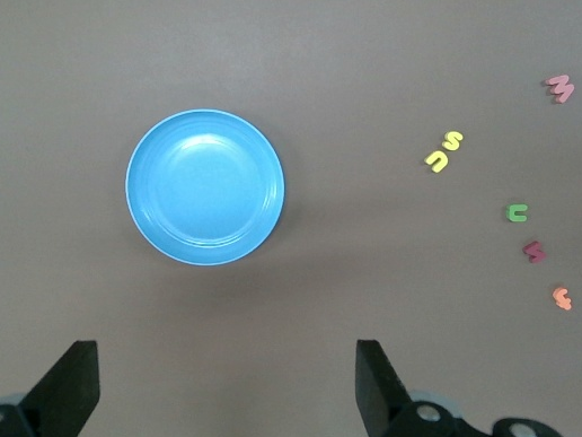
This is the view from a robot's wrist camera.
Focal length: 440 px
**what's the in-plane offset to the blue plate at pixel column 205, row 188 from the tool tip's line**
Getting the TCP in line with the blue plate takes 55 millimetres to the left and 23 millimetres up.

**would 500 millimetres of forward travel leave the gripper short of the blue plate
Return a boolean.**
false

